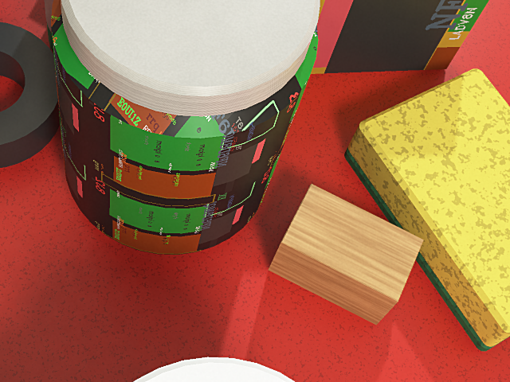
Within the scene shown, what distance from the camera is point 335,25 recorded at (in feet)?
1.195

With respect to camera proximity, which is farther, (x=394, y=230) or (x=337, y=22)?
(x=337, y=22)

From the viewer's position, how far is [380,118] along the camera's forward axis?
0.358 m

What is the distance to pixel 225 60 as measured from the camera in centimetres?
24.8

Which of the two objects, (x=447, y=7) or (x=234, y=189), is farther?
(x=447, y=7)

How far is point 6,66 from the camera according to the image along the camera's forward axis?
1.192 ft

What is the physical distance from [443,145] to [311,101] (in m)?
0.067

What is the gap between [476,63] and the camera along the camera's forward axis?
16.36 inches

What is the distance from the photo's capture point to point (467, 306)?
34.1cm

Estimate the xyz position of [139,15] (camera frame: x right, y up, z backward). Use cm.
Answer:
(-3.4, 5.2, -25.0)

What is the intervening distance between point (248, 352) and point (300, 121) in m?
0.111

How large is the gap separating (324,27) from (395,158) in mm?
65

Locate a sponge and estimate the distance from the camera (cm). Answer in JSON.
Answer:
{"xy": [449, 192], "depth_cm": 34.7}

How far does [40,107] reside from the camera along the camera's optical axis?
0.346 metres

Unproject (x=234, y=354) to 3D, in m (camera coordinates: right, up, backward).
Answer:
(-0.008, -0.064, -0.332)

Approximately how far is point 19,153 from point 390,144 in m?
0.152

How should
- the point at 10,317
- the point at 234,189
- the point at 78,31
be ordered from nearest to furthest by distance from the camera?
the point at 78,31 < the point at 234,189 < the point at 10,317

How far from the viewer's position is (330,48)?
380 millimetres
